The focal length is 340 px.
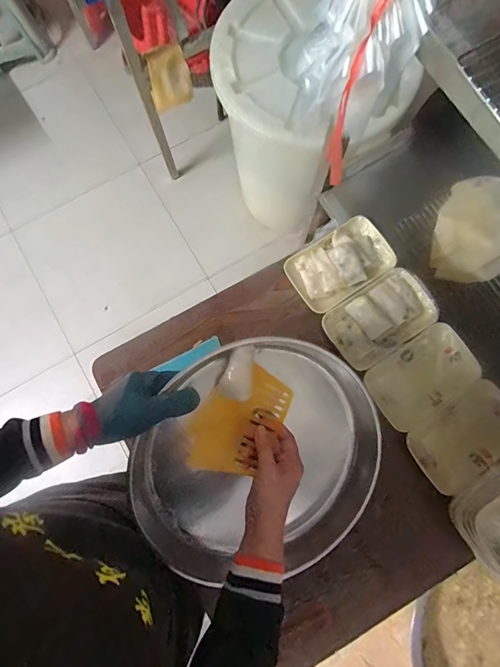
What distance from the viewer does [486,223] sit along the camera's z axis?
73.1 centimetres

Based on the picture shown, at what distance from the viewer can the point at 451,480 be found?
55.4cm

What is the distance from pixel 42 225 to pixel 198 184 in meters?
0.689

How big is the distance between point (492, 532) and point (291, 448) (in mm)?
321

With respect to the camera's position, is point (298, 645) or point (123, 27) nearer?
point (298, 645)

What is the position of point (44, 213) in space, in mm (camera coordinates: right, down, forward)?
(-864, -506, 1452)

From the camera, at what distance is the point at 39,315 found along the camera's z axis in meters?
1.731

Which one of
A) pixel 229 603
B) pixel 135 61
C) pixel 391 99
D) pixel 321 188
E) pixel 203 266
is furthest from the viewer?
pixel 203 266

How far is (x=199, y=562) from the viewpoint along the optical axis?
0.468m

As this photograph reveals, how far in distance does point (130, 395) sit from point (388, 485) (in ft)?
1.483

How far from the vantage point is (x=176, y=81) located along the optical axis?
1005 mm

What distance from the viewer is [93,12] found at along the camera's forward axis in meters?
1.437

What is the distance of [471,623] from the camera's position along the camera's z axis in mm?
613

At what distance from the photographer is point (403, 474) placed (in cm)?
57.1

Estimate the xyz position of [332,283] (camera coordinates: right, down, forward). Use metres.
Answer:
(0.146, -0.089, 0.603)

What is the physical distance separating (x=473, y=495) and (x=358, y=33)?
64.9 centimetres

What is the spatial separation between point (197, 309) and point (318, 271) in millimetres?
232

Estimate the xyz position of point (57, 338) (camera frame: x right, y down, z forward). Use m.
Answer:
(-1.001, 0.025, 1.792)

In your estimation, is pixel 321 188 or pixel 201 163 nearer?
pixel 321 188

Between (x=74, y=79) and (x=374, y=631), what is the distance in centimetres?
221.6

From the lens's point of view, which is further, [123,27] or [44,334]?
[44,334]

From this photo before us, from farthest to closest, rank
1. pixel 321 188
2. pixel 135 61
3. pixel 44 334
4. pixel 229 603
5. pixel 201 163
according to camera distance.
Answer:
1. pixel 44 334
2. pixel 201 163
3. pixel 135 61
4. pixel 321 188
5. pixel 229 603

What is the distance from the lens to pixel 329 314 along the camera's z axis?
599 millimetres
